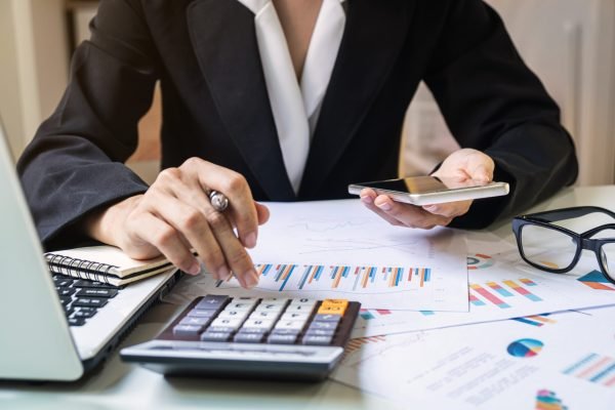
(1) Relative to the calculator located at x=251, y=338, how far back does the document with bar chart located at x=353, y=259 sit?
(a) 4.1 inches
(b) 8.3 inches
Solution: (b) 8.3 inches
(2) Camera distance of the gold smartphone?
(a) 17.3 inches
(b) 35.4 inches
(c) 50.8 inches
(d) 24.7 inches
Solution: (b) 35.4 inches
(3) From the camera, how far is the spiral notebook?
(a) 21.6 inches
(b) 32.4 inches
Solution: (b) 32.4 inches
(4) How far away does pixel x=490, y=218 sit from the point where this was shot?
(a) 39.7 inches
(b) 20.4 inches
Solution: (a) 39.7 inches
(5) How far does pixel x=413, y=306 lie from the point of view of this shot?
(a) 31.4 inches
(b) 47.4 inches
(c) 71.6 inches
Solution: (a) 31.4 inches
(6) Depth reading at pixel x=213, y=193?
(a) 31.5 inches
(b) 62.9 inches
Solution: (a) 31.5 inches
(7) distance the spiral notebook located at x=104, y=264 and the calculator located at x=251, y=338
(a) 7.2 inches
(b) 4.9 inches
(c) 10.6 inches
(d) 15.5 inches
Solution: (a) 7.2 inches
